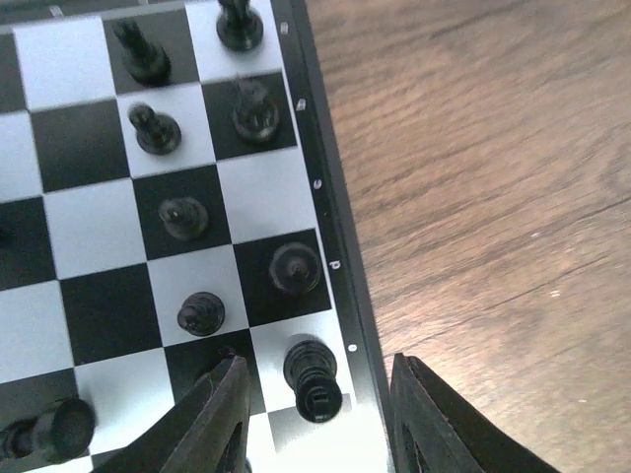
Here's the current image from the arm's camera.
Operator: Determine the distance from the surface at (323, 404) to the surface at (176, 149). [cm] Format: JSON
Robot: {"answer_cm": 10.4}
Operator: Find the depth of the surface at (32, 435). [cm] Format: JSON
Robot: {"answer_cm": 12.8}
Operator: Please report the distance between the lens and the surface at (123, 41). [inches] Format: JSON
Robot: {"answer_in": 5.1}
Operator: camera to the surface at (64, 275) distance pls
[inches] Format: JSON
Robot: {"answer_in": 5.4}
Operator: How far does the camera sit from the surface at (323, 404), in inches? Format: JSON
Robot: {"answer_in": 4.0}
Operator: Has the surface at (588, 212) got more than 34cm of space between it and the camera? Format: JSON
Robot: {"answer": false}
